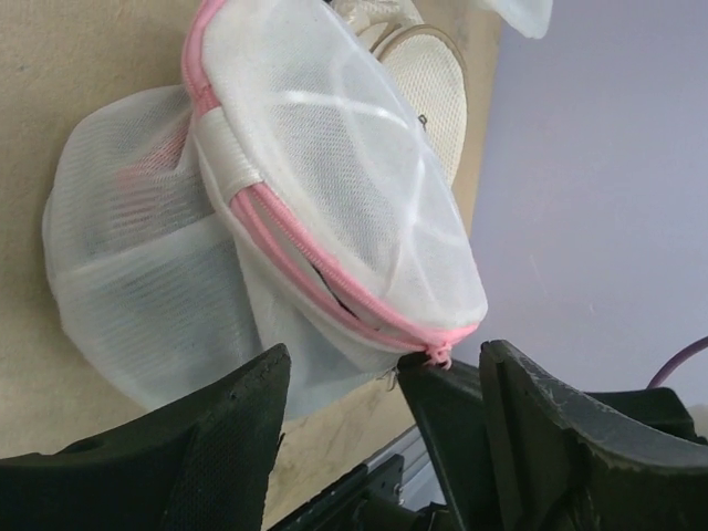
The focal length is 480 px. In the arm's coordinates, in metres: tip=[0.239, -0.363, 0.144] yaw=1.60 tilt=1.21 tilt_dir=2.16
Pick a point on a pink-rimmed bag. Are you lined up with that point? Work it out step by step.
Pink-rimmed bag: at (323, 176)
Where the gripper would land if lowered straight down: (350, 341)
Offset right in the picture ≈ 0.005 m, ignoring height (the point only appears left of the landing spot because of the viewpoint)
Offset up in the picture ≈ 0.051 m
Picture right, in the arm's axes = (cos(yaw), sin(yaw)) = (cos(1.60), sin(1.60)) = (-0.029, 1.000)
Picture up, in the arm's axes = (-sin(yaw), cos(yaw)) = (-1.000, -0.029)
Move = offset right * picture right + offset up * picture up = 0.005 * (-0.029, 1.000) + 0.051 * (-1.000, -0.029) = (-0.051, 0.004) m
Target = tip + move = (0.239, -0.363) + (-0.051, 0.004) = (0.188, -0.359) m
Length of the move = sqrt((-0.051)^2 + 0.004^2) = 0.051 m
Lined up (within 0.02 m)? 0.051 >= 0.02, so no
